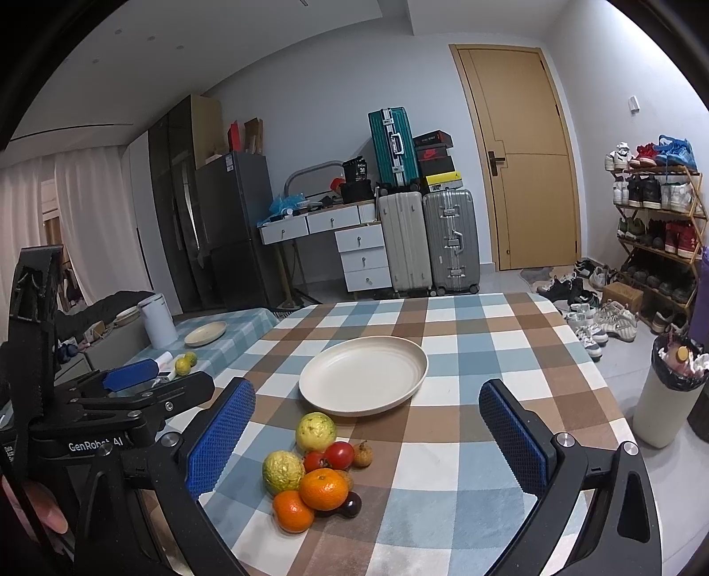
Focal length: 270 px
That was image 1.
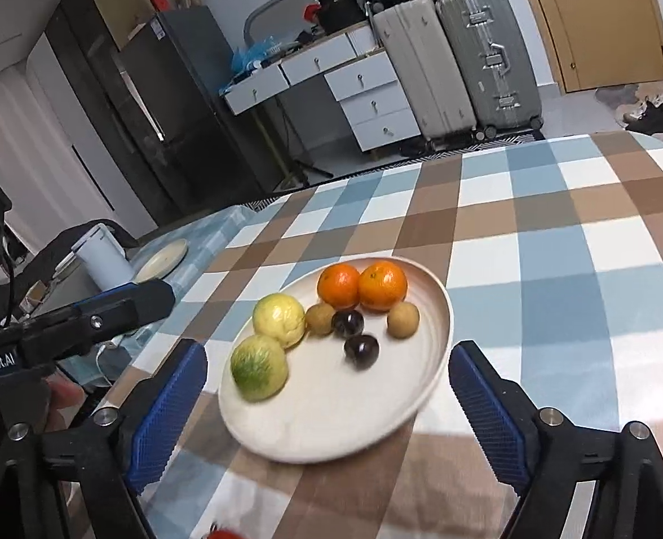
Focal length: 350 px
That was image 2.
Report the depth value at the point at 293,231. around 0.58 metres
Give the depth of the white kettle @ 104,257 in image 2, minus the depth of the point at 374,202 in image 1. -1.06 metres
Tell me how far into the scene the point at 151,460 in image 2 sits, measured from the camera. around 0.08 metres
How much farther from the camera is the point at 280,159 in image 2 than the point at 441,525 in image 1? 2.56 metres
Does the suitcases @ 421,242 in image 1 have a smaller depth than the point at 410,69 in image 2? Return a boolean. false
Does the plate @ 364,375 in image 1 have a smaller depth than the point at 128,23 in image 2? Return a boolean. true
